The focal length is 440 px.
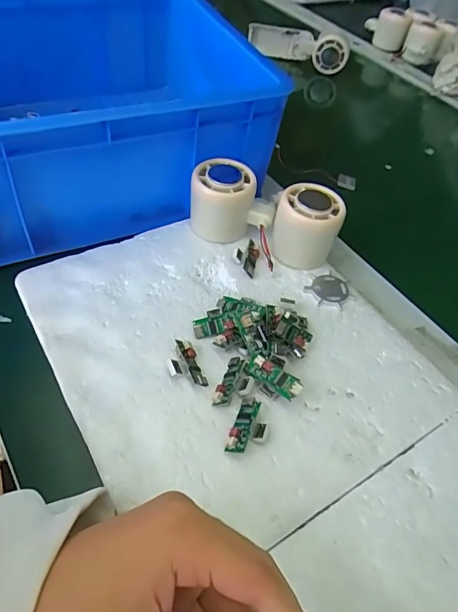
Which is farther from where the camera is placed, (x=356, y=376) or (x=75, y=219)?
(x=75, y=219)

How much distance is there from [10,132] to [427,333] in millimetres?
353

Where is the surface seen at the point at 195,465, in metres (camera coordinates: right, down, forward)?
(-0.021, 0.099, 0.276)

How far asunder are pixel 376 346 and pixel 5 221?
0.311 meters

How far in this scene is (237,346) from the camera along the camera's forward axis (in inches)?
12.81

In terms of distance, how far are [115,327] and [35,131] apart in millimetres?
145

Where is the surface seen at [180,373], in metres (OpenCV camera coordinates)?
(-0.034, 0.047, 0.309)

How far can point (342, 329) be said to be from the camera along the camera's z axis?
358 mm

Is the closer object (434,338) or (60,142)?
(60,142)

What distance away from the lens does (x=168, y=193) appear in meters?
0.413

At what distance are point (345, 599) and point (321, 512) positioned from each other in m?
0.045

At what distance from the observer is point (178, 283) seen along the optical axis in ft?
1.225

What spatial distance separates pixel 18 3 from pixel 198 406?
1.413ft

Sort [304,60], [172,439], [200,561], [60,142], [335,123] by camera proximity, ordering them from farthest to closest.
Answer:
[335,123] > [304,60] > [60,142] > [172,439] > [200,561]

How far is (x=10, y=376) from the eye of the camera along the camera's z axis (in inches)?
12.43

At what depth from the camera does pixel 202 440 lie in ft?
0.934

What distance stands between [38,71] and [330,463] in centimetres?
54.0

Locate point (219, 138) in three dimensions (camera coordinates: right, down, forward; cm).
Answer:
(-0.9, -14.6, 38.7)

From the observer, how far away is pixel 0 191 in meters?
0.330

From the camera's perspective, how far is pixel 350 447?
0.294 metres

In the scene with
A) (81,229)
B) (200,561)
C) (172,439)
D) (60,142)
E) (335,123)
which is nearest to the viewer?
(200,561)

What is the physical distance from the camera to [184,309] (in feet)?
1.155
